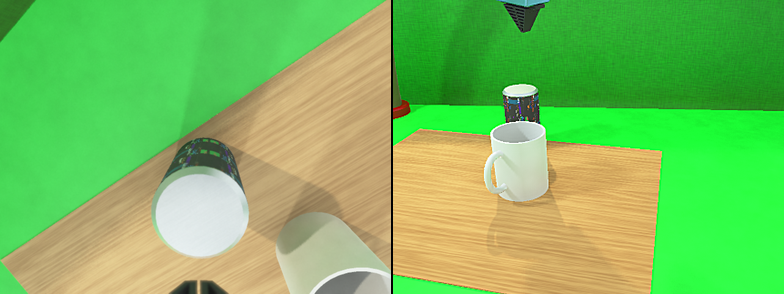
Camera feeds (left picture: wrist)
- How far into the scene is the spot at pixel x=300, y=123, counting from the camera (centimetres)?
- About 30.3 cm.
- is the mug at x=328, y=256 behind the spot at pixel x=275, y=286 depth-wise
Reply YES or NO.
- NO.
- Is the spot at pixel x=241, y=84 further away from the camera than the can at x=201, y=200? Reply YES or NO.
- YES.
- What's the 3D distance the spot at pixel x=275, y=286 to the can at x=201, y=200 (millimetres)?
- About 207 mm.
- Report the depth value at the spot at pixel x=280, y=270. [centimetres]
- About 33.6 cm.
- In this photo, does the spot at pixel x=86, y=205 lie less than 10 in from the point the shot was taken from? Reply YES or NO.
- NO.
